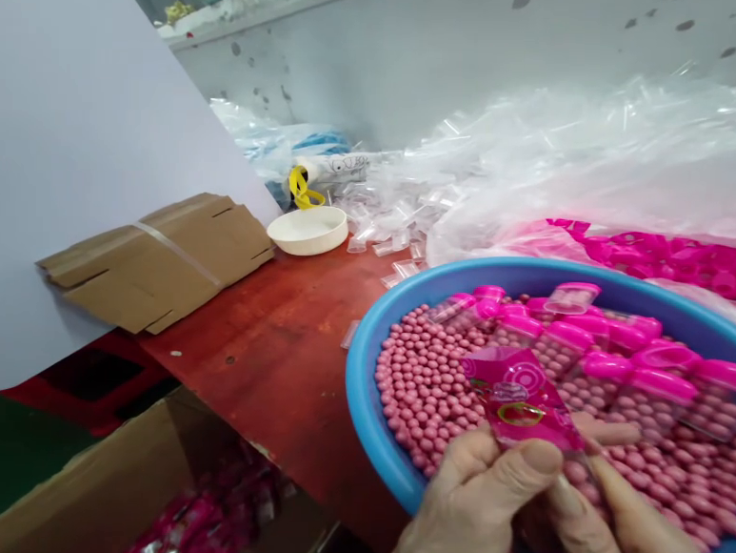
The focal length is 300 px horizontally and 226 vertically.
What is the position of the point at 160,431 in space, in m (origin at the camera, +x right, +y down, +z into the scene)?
(-0.356, 0.352, 0.527)

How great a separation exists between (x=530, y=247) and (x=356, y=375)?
0.29 meters

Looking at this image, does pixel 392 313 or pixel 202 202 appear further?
pixel 202 202

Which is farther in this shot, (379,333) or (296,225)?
(296,225)

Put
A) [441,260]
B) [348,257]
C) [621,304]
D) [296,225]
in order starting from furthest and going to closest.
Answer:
[296,225], [348,257], [441,260], [621,304]

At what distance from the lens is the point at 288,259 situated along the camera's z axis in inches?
24.56

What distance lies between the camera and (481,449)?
0.545 ft

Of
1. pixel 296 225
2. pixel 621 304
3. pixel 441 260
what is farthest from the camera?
pixel 296 225

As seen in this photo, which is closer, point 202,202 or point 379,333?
point 379,333

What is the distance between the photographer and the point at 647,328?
0.922 ft

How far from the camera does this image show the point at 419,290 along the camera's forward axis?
342 millimetres

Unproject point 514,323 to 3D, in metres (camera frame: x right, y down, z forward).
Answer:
(0.153, 0.065, 0.316)

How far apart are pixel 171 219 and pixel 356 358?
405mm

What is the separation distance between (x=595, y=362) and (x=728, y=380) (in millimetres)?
84

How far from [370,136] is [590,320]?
887 millimetres

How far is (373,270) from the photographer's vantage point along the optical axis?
54.8cm

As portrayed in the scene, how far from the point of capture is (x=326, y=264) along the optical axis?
584 millimetres

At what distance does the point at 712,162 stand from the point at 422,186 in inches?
15.37

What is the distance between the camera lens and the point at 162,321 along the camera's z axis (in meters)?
0.49

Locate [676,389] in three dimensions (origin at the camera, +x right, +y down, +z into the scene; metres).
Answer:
(0.239, 0.116, 0.239)

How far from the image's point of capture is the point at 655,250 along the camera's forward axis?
0.39 meters

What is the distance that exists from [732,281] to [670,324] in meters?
0.17

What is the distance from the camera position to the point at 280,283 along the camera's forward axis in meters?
0.56
